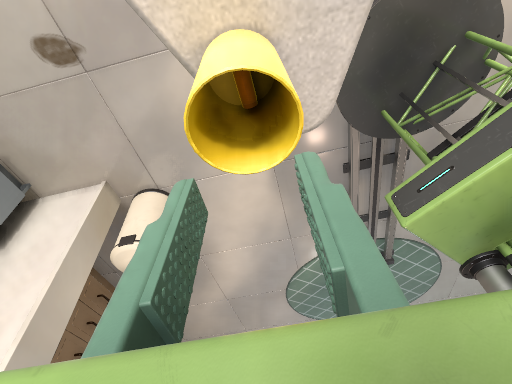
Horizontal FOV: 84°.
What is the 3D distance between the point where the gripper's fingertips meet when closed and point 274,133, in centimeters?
7.7

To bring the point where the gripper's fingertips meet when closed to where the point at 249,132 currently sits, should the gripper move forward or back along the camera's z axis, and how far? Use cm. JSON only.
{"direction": "forward", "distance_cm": 8.4}

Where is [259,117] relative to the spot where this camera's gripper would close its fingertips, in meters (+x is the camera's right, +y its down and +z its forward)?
(0.007, -0.056, 0.097)

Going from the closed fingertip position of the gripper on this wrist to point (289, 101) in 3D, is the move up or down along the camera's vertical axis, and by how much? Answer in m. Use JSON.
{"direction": "up", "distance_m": 0.055}

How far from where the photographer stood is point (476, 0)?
2.487 feet

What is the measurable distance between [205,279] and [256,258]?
432 millimetres

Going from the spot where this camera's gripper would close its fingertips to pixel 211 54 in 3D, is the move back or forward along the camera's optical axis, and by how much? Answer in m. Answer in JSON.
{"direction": "forward", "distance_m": 0.039}

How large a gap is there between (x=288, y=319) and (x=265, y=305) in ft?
1.171

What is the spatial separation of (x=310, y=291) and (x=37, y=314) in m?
1.782

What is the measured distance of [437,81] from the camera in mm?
899

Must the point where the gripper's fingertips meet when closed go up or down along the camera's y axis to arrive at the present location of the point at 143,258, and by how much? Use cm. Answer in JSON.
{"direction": "down", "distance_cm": 3.0}

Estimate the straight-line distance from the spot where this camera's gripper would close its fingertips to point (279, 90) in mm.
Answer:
118

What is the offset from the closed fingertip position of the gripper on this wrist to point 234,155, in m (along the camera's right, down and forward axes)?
(-0.012, -0.018, 0.059)

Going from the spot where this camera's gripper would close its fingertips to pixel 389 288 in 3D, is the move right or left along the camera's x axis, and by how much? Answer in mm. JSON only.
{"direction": "right", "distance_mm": 33}

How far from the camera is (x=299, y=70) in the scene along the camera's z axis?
0.248 metres

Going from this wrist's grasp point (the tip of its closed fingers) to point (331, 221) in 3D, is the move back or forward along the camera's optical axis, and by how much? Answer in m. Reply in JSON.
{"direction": "back", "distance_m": 0.062}

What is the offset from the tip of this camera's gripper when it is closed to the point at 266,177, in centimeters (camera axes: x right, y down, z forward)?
(5.8, -6.6, 130.4)

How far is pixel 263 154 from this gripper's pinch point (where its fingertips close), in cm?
6.0

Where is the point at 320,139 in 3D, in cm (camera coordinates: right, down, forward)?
(30.2, -24.6, 131.9)

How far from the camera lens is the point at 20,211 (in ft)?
4.577
